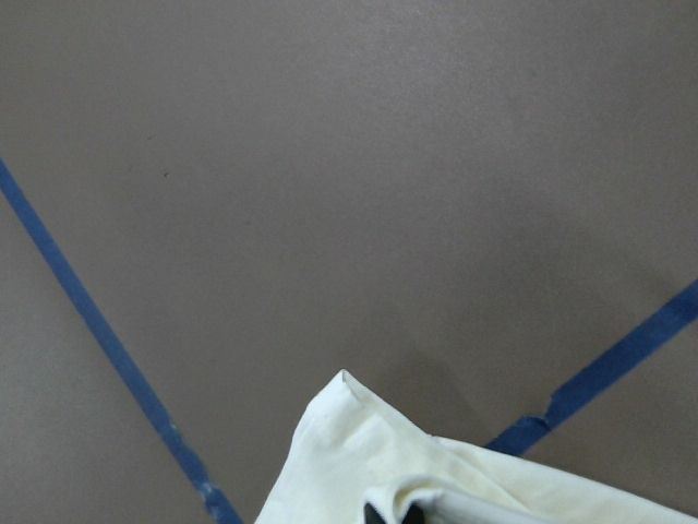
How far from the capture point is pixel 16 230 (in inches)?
10.52

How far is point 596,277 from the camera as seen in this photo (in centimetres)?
18.5

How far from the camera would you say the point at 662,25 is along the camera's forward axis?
185 mm

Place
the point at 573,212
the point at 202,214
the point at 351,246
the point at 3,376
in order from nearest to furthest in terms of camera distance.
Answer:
the point at 573,212 → the point at 351,246 → the point at 202,214 → the point at 3,376

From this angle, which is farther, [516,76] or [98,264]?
[98,264]

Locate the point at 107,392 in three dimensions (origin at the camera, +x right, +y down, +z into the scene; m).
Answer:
(-0.117, 0.063, 0.242)

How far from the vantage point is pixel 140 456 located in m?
0.234

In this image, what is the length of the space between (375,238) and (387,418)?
0.072 m

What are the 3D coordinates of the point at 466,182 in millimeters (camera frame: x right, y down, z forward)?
(46, -31, 201)

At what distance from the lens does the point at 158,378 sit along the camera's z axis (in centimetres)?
23.4

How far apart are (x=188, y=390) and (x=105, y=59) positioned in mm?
174

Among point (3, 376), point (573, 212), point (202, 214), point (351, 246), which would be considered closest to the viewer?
point (573, 212)

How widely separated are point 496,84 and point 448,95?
0.019 metres

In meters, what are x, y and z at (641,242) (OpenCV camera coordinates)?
(0.105, -0.006, 0.181)

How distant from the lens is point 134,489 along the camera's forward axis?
0.233m

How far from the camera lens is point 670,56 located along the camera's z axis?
184 millimetres

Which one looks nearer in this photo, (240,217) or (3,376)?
(240,217)

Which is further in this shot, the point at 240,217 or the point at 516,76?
the point at 240,217

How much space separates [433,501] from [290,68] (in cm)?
18.5

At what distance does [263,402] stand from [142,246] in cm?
9.6

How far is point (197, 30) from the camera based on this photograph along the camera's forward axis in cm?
24.5

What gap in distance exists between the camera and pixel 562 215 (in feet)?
0.623

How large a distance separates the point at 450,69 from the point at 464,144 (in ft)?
0.107
